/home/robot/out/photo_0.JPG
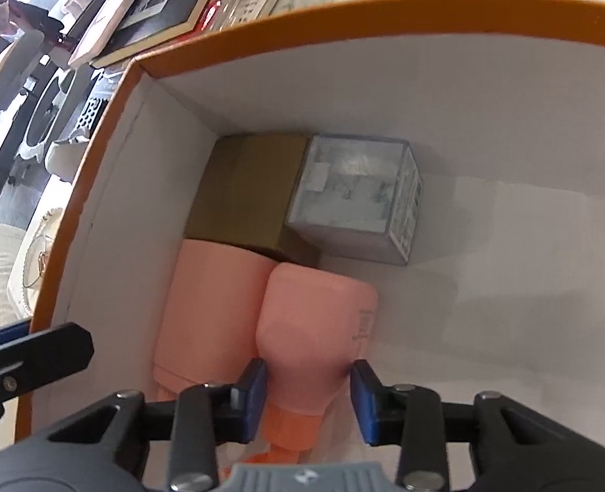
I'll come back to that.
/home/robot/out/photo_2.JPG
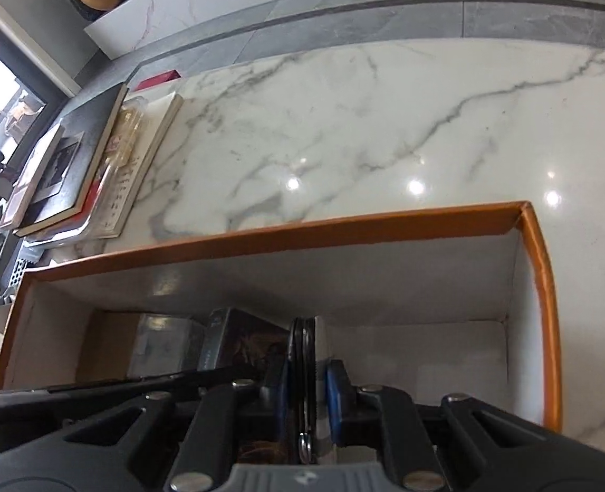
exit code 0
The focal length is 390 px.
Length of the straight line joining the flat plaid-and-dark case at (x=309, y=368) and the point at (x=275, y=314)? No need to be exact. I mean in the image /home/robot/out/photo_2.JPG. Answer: Measured in 3D, the distance from the flat plaid-and-dark case at (x=309, y=368) to the point at (x=275, y=314) is 8 centimeters.
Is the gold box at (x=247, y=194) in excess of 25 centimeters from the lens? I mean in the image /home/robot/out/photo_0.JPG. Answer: Nope.
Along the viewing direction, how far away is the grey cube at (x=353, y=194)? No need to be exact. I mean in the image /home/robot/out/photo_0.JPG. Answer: By my estimate, the grey cube at (x=353, y=194) is 16 centimeters from the camera.
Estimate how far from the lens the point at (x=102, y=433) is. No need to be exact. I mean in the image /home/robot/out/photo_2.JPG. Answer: The z-distance from the camera to the point at (x=102, y=433) is 7 centimeters.
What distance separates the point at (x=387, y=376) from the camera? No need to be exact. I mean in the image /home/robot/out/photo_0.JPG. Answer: The estimated depth of the point at (x=387, y=376) from the camera is 17 centimeters.
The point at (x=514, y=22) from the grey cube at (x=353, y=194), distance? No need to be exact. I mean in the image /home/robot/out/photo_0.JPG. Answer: The distance of the point at (x=514, y=22) from the grey cube at (x=353, y=194) is about 9 centimeters.
